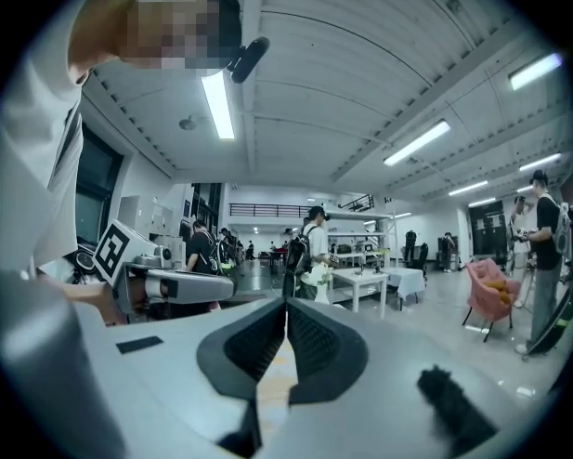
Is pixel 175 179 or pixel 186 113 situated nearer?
pixel 186 113

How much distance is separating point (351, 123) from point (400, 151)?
87.0 centimetres

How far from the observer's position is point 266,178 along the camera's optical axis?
114.87 inches

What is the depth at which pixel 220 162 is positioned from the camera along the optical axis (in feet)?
8.391

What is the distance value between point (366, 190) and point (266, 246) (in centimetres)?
340.7

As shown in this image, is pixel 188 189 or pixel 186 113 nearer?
pixel 186 113

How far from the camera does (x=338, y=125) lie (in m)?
1.727

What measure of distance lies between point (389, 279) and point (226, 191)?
467.0 centimetres

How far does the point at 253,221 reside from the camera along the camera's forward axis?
4.130 meters

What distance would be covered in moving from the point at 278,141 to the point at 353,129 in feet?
4.024

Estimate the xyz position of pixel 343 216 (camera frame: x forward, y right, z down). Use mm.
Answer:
(2919, 1240, -274)

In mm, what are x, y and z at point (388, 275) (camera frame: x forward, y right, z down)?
(2200, 1909, 865)

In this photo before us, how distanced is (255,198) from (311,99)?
125.32 inches

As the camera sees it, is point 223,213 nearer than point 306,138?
No

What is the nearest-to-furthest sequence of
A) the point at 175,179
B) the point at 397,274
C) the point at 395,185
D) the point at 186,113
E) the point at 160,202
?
the point at 186,113 → the point at 397,274 → the point at 160,202 → the point at 175,179 → the point at 395,185

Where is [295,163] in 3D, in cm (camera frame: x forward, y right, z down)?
(275.8, 19.3, -139.4)

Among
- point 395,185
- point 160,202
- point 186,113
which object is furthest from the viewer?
point 395,185

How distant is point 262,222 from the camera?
4153 mm

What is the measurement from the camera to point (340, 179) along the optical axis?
302.2 cm

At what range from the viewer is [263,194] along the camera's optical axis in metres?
4.217

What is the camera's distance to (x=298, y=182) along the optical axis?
3.050m

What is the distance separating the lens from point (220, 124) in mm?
1265

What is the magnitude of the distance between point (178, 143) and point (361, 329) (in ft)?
9.936
